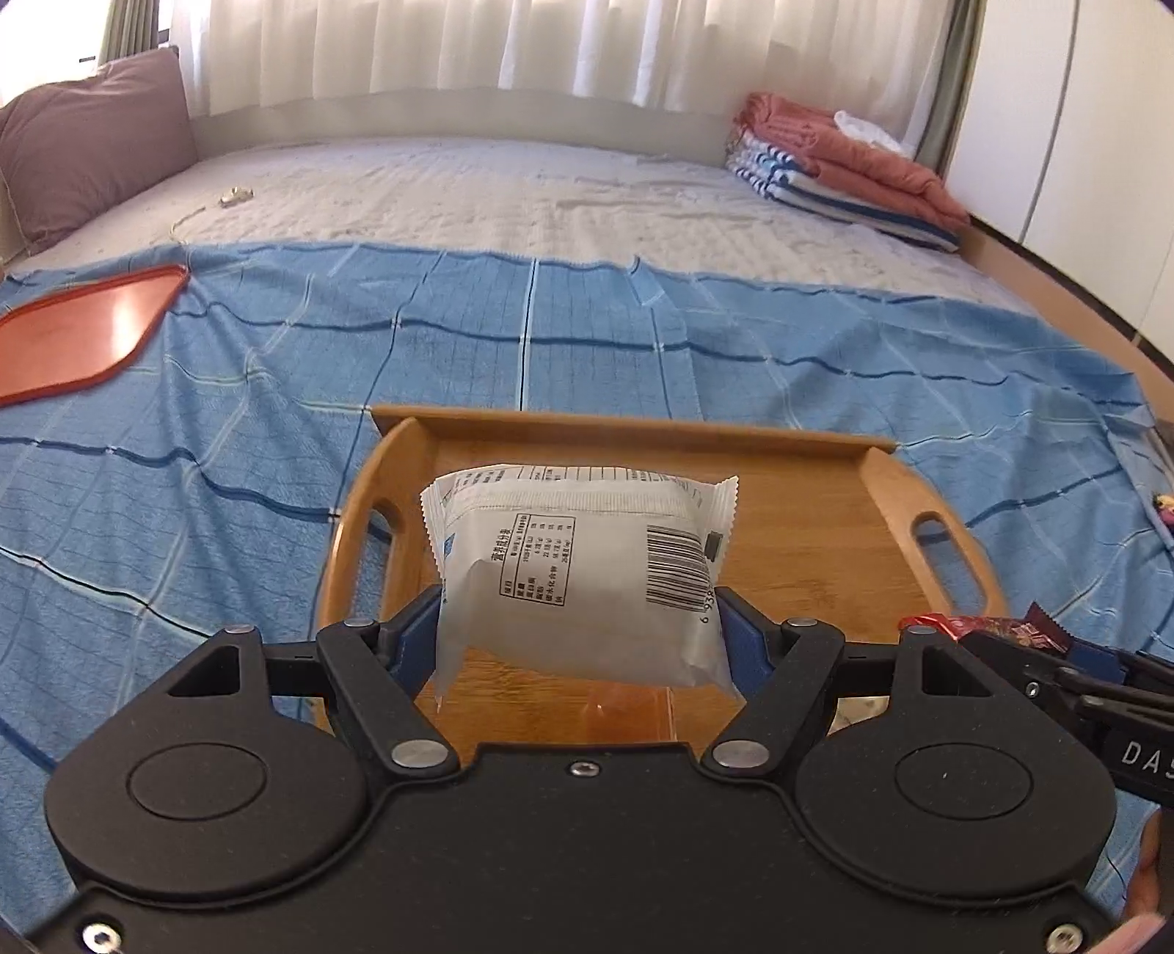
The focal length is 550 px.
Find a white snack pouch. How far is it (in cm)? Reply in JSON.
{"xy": [569, 571], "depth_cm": 12.8}
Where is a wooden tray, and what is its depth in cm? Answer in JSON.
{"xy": [829, 511], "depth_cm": 32.9}
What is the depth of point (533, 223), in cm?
70.0
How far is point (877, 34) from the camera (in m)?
1.032
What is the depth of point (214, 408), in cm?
31.9
